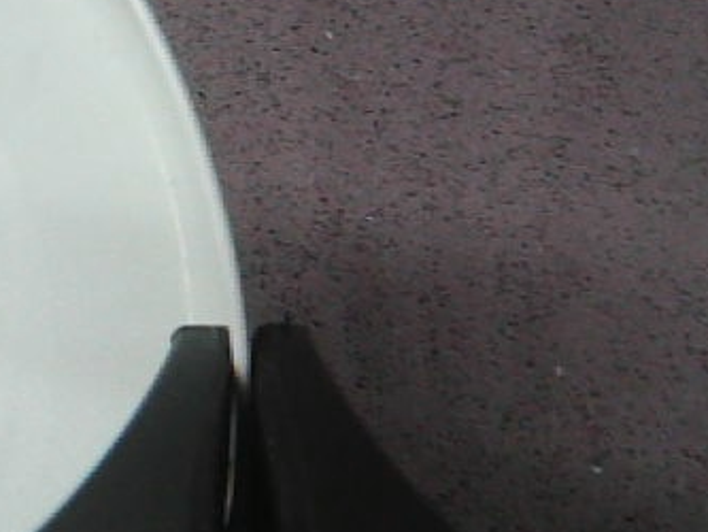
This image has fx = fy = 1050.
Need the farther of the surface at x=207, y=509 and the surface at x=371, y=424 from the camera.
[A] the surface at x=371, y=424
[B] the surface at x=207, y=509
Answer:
[A]
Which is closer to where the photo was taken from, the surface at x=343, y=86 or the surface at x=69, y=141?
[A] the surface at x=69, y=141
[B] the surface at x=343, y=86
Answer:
[A]
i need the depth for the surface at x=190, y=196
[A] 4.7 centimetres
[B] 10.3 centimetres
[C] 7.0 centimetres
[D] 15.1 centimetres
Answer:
[D]
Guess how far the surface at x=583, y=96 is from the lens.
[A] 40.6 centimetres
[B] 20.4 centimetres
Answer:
[A]
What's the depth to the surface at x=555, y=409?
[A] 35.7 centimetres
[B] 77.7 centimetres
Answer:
[A]
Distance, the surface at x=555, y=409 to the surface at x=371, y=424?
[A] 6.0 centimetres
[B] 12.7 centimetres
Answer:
[A]
